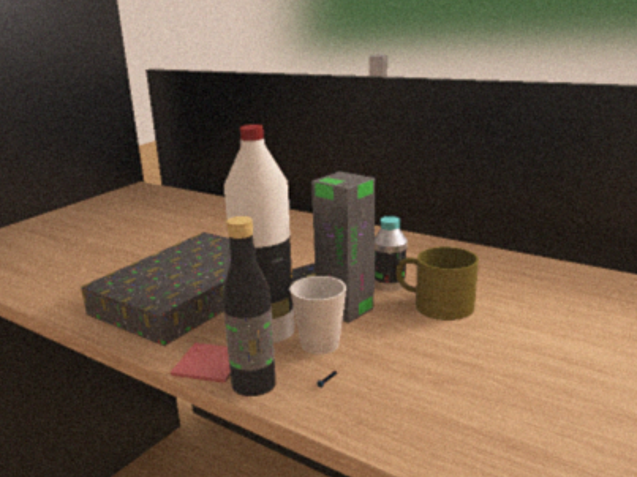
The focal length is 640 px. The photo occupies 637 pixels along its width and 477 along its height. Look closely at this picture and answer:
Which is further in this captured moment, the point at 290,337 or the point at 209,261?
the point at 209,261

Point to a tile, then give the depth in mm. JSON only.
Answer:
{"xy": [204, 364], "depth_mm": 873}

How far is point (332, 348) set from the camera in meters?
0.904

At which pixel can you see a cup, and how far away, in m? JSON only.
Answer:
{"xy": [318, 313], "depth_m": 0.867}

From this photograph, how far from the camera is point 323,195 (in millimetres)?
939

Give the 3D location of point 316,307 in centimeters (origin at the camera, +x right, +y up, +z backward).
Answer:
(-0.2, -9.4, -86.2)

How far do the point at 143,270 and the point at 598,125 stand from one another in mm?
833

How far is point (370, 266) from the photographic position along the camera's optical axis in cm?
99.2

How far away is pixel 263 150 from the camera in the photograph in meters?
0.861

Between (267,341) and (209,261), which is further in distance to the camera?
(209,261)

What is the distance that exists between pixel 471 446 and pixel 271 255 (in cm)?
36.1

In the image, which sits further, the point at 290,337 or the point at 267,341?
the point at 290,337

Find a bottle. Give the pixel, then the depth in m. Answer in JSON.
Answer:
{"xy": [247, 315], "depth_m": 0.765}

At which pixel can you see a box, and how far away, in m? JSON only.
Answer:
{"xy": [163, 289], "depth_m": 0.992}

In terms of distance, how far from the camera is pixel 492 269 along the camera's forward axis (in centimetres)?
115.7

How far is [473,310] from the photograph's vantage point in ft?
3.292

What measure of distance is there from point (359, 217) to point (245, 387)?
304mm

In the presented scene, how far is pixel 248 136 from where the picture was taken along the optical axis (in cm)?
85.0

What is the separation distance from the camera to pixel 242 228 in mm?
741

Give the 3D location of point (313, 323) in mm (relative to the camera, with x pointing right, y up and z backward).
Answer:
(-7, -117, -875)

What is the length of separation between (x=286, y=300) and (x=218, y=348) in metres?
0.121
